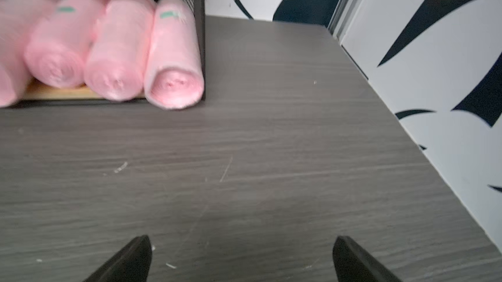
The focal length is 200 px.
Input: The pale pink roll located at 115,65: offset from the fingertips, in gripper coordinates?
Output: 116 mm left, 62 mm up, 115 mm forward
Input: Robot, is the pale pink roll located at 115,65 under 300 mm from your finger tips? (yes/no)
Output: yes
